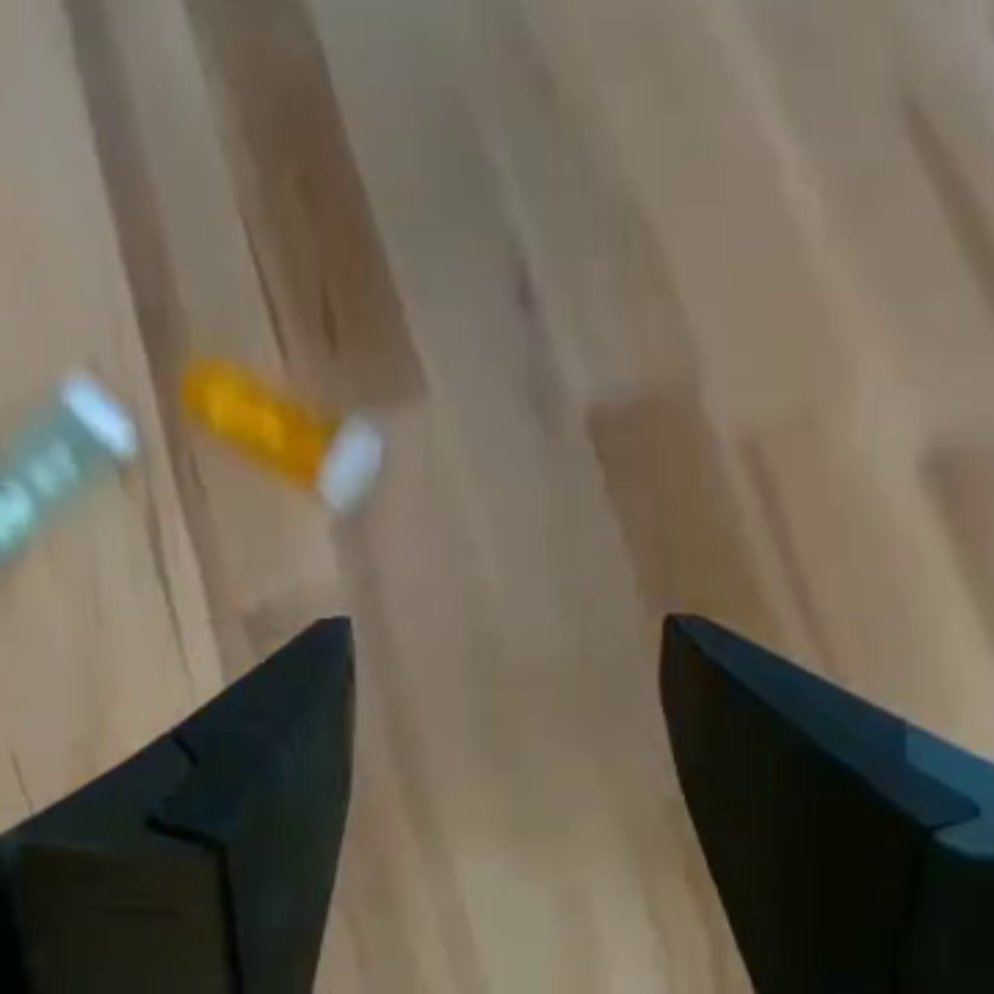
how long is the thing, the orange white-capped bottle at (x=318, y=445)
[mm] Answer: 69 mm.
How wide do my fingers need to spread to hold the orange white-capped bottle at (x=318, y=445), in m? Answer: 0.023 m.
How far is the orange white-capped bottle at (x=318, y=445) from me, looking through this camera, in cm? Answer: 28.4 cm.
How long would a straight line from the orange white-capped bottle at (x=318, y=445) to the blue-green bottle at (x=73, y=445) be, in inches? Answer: 3.1 in.
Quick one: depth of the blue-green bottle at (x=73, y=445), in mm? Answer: 285 mm.
